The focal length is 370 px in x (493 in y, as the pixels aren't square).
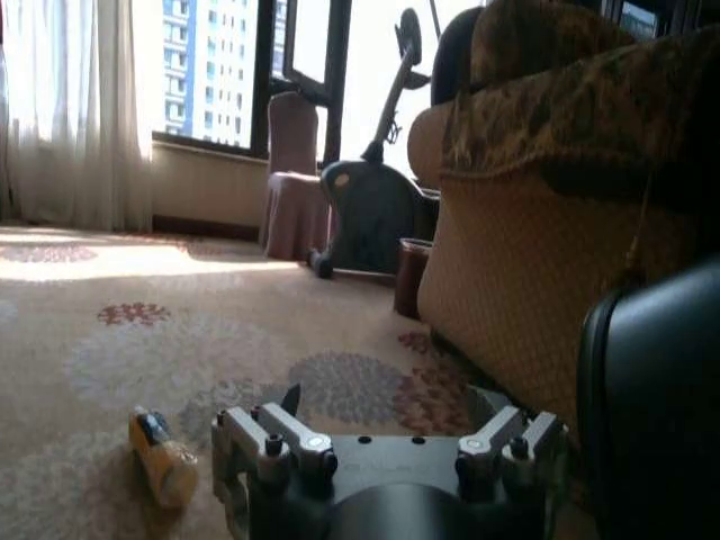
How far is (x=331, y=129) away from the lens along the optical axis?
3.064 metres

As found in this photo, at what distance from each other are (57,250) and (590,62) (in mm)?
2262

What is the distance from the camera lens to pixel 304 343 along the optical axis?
121.1 centimetres

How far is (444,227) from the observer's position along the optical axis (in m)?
1.325

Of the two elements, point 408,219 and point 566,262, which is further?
point 408,219

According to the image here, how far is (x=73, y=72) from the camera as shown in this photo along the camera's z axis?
2.275 metres

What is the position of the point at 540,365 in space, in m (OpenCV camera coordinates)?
(0.416, 0.161, 0.863)

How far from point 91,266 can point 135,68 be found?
4.102ft

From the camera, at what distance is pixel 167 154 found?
8.449 feet

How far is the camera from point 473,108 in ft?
3.191

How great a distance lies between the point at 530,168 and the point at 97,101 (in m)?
2.662

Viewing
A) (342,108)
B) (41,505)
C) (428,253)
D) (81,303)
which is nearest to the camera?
(41,505)

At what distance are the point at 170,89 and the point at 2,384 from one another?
7.490 ft

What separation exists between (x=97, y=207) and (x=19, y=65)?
2.337 ft

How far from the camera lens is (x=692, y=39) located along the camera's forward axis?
542 mm

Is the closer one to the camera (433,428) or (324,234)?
(433,428)

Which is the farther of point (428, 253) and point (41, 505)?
point (428, 253)

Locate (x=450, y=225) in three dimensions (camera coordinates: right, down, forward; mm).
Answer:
(306, -130, 1305)

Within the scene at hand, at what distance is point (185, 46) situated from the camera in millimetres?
2632

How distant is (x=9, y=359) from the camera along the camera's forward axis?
0.871 m

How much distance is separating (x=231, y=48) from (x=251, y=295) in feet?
6.109

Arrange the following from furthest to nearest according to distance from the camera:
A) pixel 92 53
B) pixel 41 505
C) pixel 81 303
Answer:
pixel 92 53 → pixel 81 303 → pixel 41 505

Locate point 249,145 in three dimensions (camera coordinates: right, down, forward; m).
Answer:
(-0.920, -0.768, 2.909)
